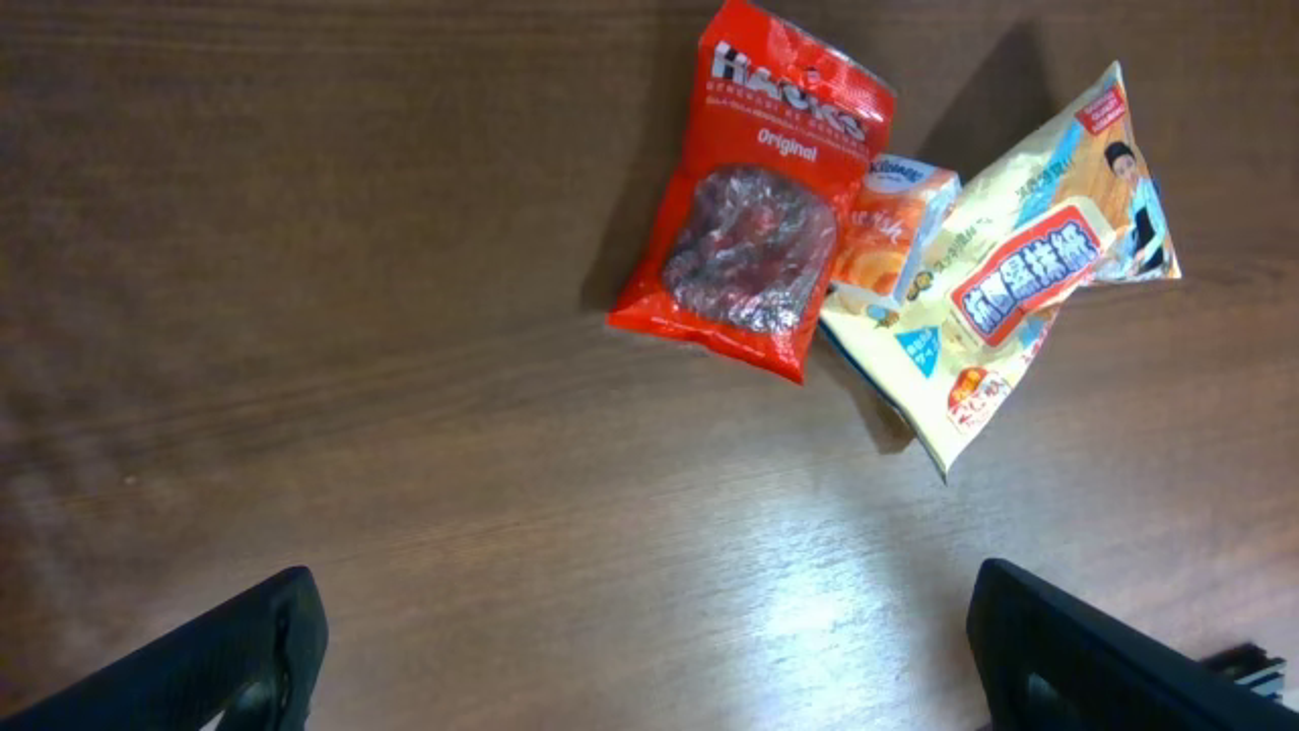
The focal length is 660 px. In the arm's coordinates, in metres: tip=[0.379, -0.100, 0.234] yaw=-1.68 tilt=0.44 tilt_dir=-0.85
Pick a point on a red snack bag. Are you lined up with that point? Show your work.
Red snack bag: pixel (792, 110)
Spot straight below the gripper: (500, 367)
Offset right in the image: about 0.135 m
Offset up in the image: about 0.123 m
Image right, in the arm's axes = (cos(yaw), sin(yaw)) = (cos(-1.68), sin(-1.68)) = (-0.109, -0.994)
Image up, in the arm's axes = (-sin(yaw), cos(yaw)) = (0.994, -0.109)
Move = offset right * image right + offset up * image up = 0.135 * (-0.109, -0.994) + 0.123 * (0.994, -0.109) = (0.108, -0.148) m
Target = tip + move = (0.379, -0.100) + (0.108, -0.148) = (0.487, -0.248) m
Distance to move = sqrt(0.108^2 + (-0.148)^2) = 0.183 m
Lined up (within 0.02 m)? 0.183 >= 0.02, so no
